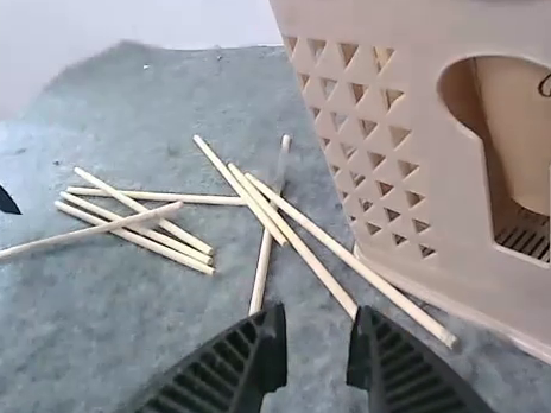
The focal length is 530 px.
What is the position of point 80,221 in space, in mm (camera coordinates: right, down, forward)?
(-144, 11, 416)

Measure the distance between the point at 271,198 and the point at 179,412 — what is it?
25.9 cm

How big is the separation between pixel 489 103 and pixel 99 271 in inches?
10.46

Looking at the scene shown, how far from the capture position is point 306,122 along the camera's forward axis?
16.68 inches

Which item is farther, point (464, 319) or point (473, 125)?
point (464, 319)

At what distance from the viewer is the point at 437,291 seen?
0.787 ft

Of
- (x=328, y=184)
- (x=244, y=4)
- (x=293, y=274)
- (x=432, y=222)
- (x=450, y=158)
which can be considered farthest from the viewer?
(x=244, y=4)

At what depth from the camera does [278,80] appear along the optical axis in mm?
513

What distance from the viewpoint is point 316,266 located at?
0.939 feet

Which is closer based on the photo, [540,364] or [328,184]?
[540,364]

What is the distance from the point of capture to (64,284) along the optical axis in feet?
1.158

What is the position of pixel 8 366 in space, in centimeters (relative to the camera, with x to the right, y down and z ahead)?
(-14.6, 8.8, 31.1)

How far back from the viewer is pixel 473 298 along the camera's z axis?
0.729 feet

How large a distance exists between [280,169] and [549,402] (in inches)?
9.09

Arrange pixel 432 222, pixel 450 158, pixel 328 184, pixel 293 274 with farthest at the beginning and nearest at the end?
pixel 328 184, pixel 293 274, pixel 432 222, pixel 450 158

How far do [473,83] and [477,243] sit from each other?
61 mm

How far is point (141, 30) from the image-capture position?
2.441ft

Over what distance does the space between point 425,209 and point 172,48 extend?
0.593m

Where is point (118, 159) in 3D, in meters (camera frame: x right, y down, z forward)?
(-0.137, -0.041, 0.487)

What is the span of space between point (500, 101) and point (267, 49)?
0.457m

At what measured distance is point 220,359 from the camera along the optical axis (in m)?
0.106

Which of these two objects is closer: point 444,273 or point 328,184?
point 444,273

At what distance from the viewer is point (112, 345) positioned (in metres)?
0.296
